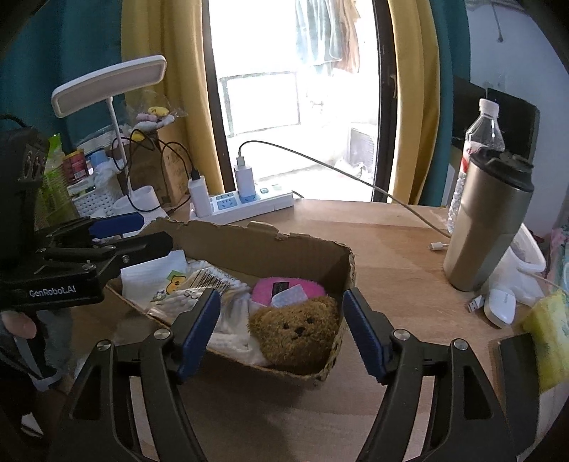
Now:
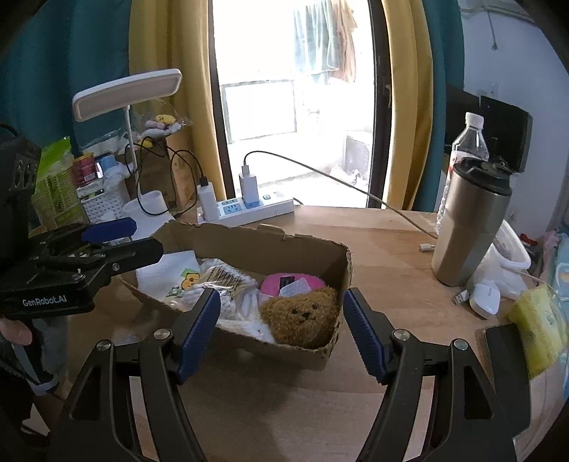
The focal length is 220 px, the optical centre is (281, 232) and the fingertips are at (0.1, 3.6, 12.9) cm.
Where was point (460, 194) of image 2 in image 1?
[478, 188]
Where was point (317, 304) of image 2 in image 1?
[313, 317]
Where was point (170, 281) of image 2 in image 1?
[155, 284]
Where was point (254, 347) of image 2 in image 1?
[239, 366]
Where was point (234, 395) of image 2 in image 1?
[221, 412]
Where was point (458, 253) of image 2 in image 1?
[474, 255]
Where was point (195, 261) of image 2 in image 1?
[183, 261]
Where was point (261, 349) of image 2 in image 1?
[246, 370]
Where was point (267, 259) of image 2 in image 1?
[259, 261]
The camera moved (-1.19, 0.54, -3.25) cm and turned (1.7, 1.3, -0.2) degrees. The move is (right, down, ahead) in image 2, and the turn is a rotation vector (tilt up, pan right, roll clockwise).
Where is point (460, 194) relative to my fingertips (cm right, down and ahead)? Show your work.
Match in image 1: (478, 188)
Lens distortion: too large to triangulate
Depth ≈ 18.5 cm
Right of the camera ≈ 20.3 cm
Down from the camera ≈ -4.3 cm
Offset = (right, down, depth) - fingertips = (20.3, -4.3, 18.5) - (0.1, 3.6, 12.9) = (20.2, -7.9, 5.6) cm
Between the fingers? no
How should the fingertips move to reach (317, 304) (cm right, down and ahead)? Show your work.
Match in image 1: (313, 317)
Lens distortion: too large to triangulate
Depth ≈ 19.1 cm
Right of the camera ≈ 3.4 cm
Down from the camera ≈ 6.5 cm
Offset = (right, down, depth) - fingertips = (3.4, 6.5, 19.1) - (0.1, 3.6, 12.9) = (3.3, 2.9, 6.2) cm
Between the fingers? no
